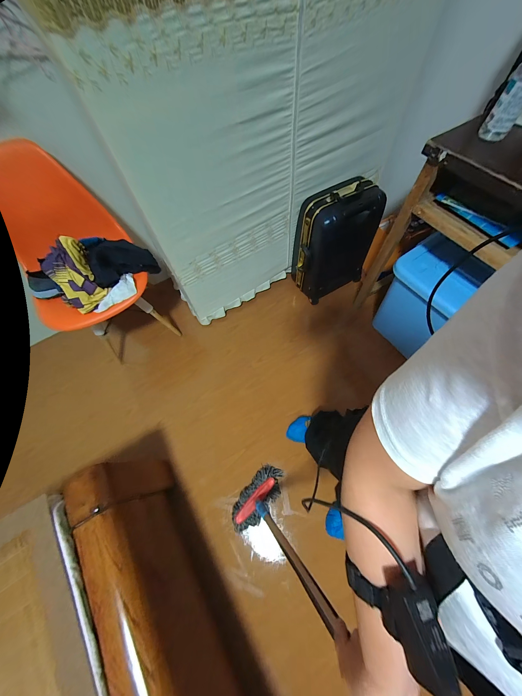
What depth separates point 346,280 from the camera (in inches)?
55.50

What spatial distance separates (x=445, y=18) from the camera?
818 mm

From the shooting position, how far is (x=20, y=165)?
2.740 ft

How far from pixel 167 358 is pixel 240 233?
0.790 m

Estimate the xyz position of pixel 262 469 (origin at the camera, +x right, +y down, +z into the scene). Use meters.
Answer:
(0.006, 0.534, 1.031)

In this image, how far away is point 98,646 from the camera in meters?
0.519

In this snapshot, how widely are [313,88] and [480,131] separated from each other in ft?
1.698

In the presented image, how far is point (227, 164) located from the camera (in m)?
0.801

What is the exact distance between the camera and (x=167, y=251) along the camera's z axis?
0.940 m

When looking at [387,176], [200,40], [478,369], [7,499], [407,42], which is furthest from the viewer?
[387,176]

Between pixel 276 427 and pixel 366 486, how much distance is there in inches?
35.46

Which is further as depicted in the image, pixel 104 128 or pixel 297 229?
pixel 297 229

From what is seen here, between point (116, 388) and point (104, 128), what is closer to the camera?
point (104, 128)

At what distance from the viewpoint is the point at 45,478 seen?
108.9 centimetres

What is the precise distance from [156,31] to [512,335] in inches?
34.44

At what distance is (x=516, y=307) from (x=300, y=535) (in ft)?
3.644

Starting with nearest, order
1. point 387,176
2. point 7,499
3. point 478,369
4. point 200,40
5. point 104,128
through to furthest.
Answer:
point 478,369 → point 200,40 → point 104,128 → point 7,499 → point 387,176

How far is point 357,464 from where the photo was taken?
0.260 metres

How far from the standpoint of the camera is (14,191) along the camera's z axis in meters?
0.857

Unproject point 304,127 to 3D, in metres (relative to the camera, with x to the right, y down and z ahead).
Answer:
(0.154, -0.778, 0.828)

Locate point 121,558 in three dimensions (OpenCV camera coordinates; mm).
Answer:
(-357, 540, 601)

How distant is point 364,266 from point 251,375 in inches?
34.99

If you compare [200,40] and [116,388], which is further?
[116,388]
